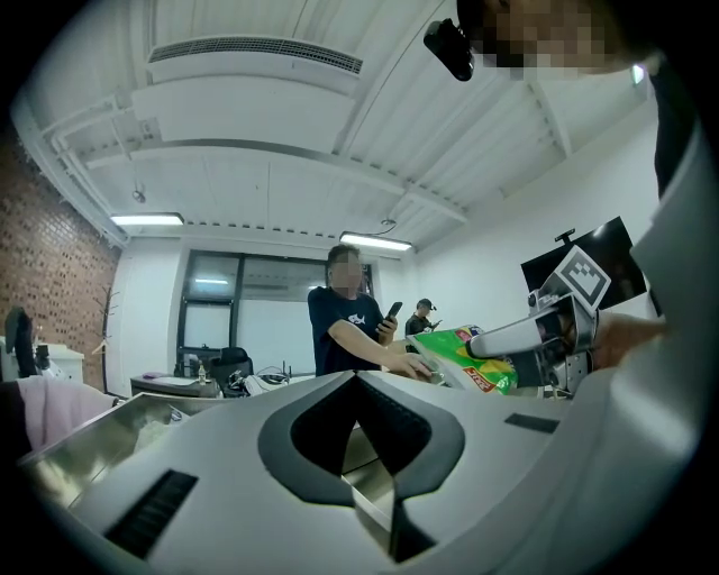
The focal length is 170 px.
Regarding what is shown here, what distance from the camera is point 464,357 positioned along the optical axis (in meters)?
0.15

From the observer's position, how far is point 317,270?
3.44m

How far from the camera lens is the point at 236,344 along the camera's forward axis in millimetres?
2361

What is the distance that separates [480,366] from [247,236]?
3.29 metres

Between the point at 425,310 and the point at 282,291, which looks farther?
the point at 282,291

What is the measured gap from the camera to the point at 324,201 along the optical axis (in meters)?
2.32

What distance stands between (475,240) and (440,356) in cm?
327.0

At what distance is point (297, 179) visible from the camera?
1.84m

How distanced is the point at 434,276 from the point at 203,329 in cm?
441.2

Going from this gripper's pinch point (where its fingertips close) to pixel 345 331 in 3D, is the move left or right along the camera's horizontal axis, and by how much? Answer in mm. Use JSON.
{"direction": "left", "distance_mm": 67}

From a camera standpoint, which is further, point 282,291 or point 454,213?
point 282,291

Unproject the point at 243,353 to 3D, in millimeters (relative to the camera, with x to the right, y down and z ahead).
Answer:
(-1345, 770, 1670)

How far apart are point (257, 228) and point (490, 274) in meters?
4.05

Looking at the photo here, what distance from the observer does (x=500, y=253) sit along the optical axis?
2.24 meters

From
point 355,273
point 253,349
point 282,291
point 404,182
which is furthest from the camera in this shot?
point 282,291

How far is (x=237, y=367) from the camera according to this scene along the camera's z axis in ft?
4.99

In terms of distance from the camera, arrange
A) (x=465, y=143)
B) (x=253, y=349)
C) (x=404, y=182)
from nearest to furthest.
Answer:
(x=465, y=143) < (x=404, y=182) < (x=253, y=349)

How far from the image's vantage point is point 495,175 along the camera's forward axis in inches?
72.68

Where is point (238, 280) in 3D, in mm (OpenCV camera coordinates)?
(-2140, -120, 2645)

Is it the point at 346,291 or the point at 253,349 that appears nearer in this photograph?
the point at 346,291

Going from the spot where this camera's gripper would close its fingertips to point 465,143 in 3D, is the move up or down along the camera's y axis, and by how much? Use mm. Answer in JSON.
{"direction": "up", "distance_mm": 1740}

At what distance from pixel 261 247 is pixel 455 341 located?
11.031 ft

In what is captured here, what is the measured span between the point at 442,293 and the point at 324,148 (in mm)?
3139

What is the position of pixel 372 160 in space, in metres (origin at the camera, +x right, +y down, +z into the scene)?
(0.155, -1.509, 1.734)

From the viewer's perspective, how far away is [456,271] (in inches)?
116.69

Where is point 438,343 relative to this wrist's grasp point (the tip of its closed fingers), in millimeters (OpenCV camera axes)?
(81, 10, 64)

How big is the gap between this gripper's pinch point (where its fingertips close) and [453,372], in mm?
89
